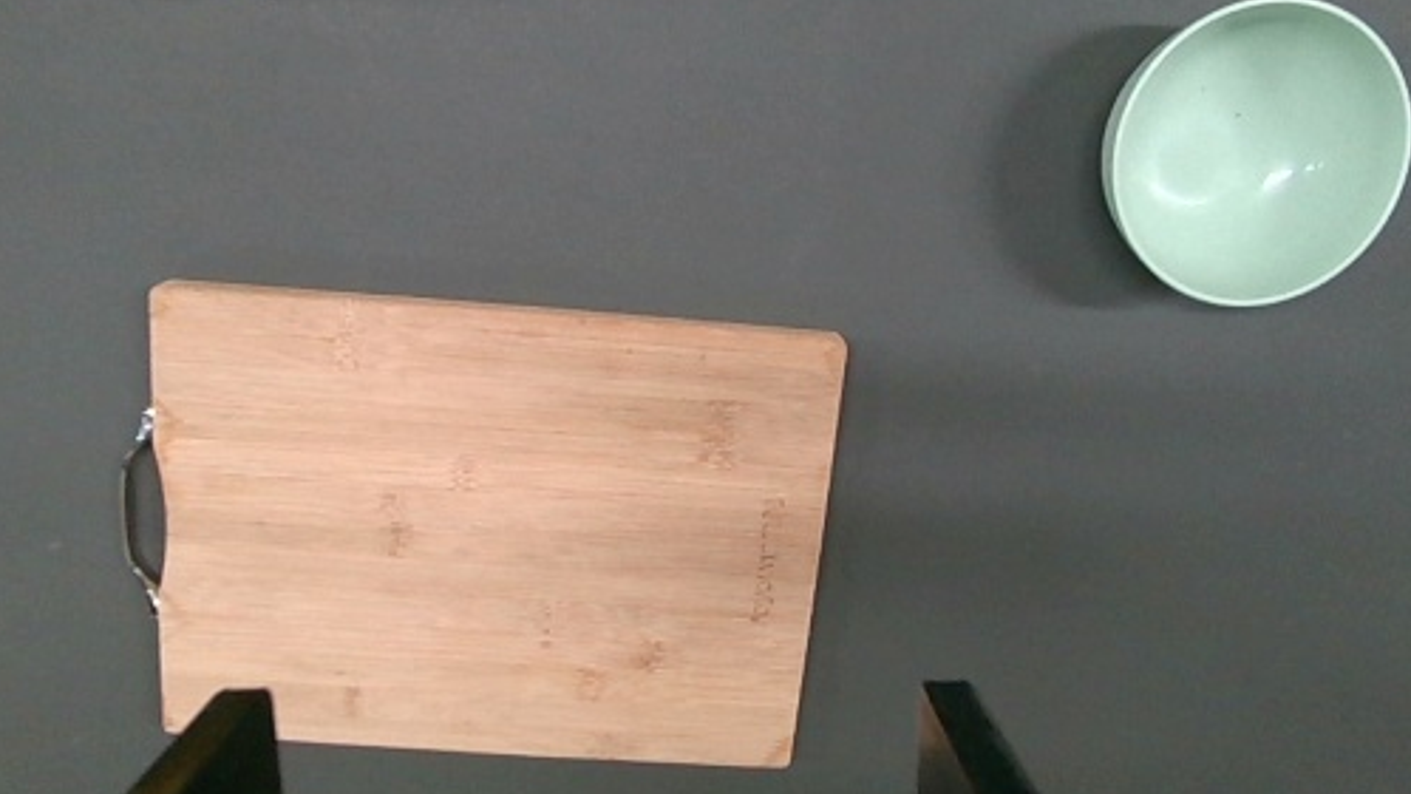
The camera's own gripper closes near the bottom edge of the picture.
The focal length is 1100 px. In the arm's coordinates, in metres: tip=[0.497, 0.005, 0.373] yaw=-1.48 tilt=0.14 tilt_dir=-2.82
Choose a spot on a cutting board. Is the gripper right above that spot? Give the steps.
Cutting board: at (488, 528)
Where the gripper would land: (625, 298)
Gap right in the image ≈ -0.072 m
Gap up in the image ≈ -0.114 m
Image right, in the arm's axes = (cos(yaw), sin(yaw)) = (cos(-1.48), sin(-1.48)) = (0.091, -0.996)
Image up, in the arm's axes = (-sin(yaw), cos(yaw)) = (0.996, 0.091)
Move = gap right * image right + gap up * image up = -0.072 * (0.091, -0.996) + (-0.114) * (0.996, 0.091) = (-0.120, 0.061) m
Target = tip + move = (0.497, 0.005) + (-0.120, 0.061) = (0.377, 0.066) m
Distance to move = sqrt((-0.120)^2 + 0.061^2) = 0.135 m
Lined up (within 0.02 m)? 0.135 >= 0.02, so no
